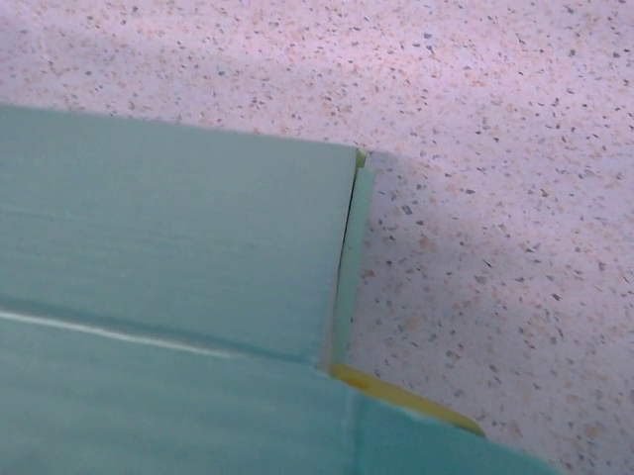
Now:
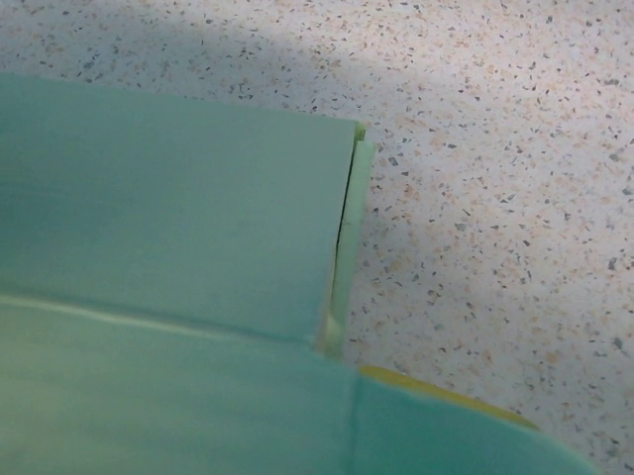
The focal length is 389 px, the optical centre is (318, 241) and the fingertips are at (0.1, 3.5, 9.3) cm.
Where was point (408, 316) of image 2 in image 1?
[425, 380]
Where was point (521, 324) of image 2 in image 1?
[554, 390]
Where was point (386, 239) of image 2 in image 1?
[400, 295]
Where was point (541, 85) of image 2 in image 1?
[566, 122]
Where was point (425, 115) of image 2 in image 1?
[440, 159]
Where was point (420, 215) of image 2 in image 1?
[437, 267]
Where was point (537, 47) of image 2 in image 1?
[559, 82]
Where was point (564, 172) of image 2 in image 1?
[595, 217]
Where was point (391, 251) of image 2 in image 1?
[406, 308]
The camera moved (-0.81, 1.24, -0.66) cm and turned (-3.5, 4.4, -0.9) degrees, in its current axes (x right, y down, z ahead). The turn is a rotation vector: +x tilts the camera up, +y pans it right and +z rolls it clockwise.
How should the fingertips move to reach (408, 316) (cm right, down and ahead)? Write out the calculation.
Match in image 1: (425, 380)
Lens distortion: small
Corrected for the turn = (425, 380) rotated by (3.5, -4.4, 0.9) degrees = (390, 353)
Shift in y = 353 − 316 = 37 px
Pixels from centre = 353 − 241 = 112 px
Depth = (focal length × move down − pixels from centre × move ahead) ÷ shift = (389 × 1.24 − 112 × (-0.66)) ÷ 37 = (482.36 − (-73.92)) ÷ 37 = 556.28 ÷ 37 = 15.0 cm
Right of the camera = (x − centre x) × depth ÷ focal length = (408 − 318) × 15.0 ÷ 389 = 3.5 cm
Down from the camera = (y − centre y) × depth ÷ focal length = (316 − 241) × 15.0 ÷ 389 = 2.9 cm
Offset = (right, down, depth) − fingertips = (3.5, 2.9, 15.0) − (0.1, 3.5, 9.3) = (3.4, -0.6, 5.7) cm
Would closing now pinch that exact spot? no
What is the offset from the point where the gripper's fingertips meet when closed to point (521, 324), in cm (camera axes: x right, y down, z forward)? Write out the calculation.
Match in image 1: (554, 390)
Lens distortion: small
Corrected for the turn = (554, 390) rotated by (3.5, -4.4, 0.9) degrees = (509, 361)
Shift in y = 361 − 324 = 37 px
Pixels from centre = 361 − 241 = 120 px
Depth = (focal length × move down − pixels from centre × move ahead) ÷ shift = (389 × 1.24 − 120 × (-0.66)) ÷ 37 = (482.36 − (-79.2)) ÷ 37 = 561.56 ÷ 37 = 15.2 cm
Right of the camera = (x − centre x) × depth ÷ focal length = (521 − 318) × 15.2 ÷ 389 = 7.9 cm
Down from the camera = (y − centre y) × depth ÷ focal length = (324 − 241) × 15.2 ÷ 389 = 3.2 cm
Offset = (right, down, depth) − fingertips = (7.9, 3.2, 15.2) − (0.1, 3.5, 9.3) = (7.8, -0.3, 5.9) cm
Would closing now pinch that exact spot? no
